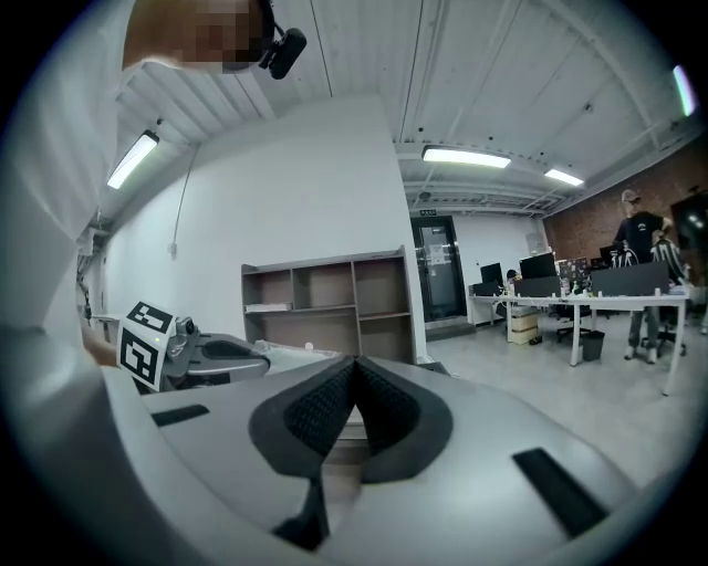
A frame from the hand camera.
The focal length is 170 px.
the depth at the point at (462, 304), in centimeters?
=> Its depth is about 349 centimetres.
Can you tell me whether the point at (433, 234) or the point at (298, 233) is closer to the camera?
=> It's the point at (298, 233).
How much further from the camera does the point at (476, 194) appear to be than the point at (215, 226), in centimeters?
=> It's 196 centimetres farther away.
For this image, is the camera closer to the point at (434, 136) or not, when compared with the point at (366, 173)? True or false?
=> False.
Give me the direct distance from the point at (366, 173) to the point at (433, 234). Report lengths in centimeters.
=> Roughly 322 centimetres in a straight line.
